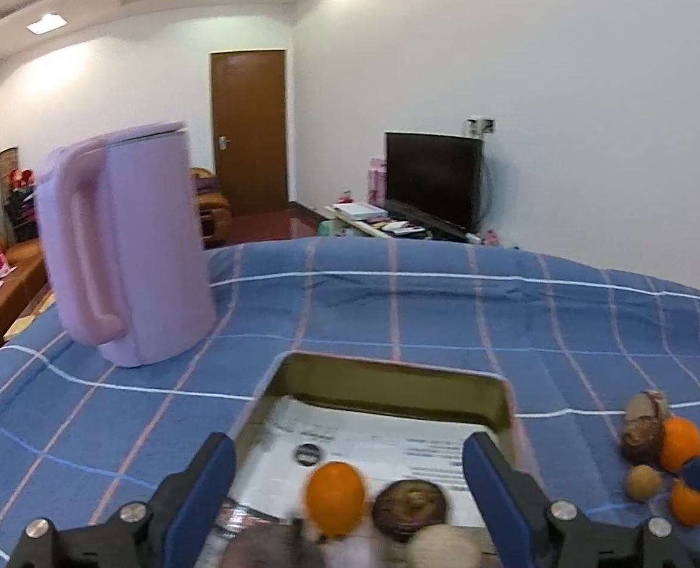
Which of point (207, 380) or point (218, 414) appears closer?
point (218, 414)

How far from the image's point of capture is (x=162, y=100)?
3.28 metres

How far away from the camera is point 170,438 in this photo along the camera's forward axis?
0.700 feet

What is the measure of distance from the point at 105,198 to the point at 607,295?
20.38 inches

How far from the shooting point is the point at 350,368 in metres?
0.23

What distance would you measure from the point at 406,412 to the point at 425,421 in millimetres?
16

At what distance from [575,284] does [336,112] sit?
303.7 cm

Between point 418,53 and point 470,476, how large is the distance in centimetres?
232.1

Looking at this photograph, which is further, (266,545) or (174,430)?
(174,430)

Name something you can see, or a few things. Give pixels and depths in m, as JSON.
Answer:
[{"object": "tall pink kettle", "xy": [131, 250], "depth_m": 0.264}, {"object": "stem", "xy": [296, 534], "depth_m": 0.116}, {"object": "blue checked cloth", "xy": [416, 315], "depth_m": 0.361}, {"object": "pink tin tray", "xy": [504, 405], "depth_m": 0.200}, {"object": "brown cut fruit", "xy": [411, 509], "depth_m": 0.150}, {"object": "pale-topped cut fruit", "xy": [445, 558], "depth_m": 0.118}]

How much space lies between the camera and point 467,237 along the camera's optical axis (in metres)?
1.54

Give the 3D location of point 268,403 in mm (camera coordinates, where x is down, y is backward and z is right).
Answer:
(73, -213, -51)

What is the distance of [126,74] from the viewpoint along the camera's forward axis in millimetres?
2959

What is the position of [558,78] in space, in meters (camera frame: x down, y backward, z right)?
(-0.862, -1.114, 0.814)

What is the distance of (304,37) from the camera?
333.3 centimetres

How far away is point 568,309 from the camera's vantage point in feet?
1.17

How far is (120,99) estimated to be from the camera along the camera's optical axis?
302.7 centimetres

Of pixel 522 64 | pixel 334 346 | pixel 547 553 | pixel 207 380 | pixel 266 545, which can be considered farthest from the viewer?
pixel 522 64
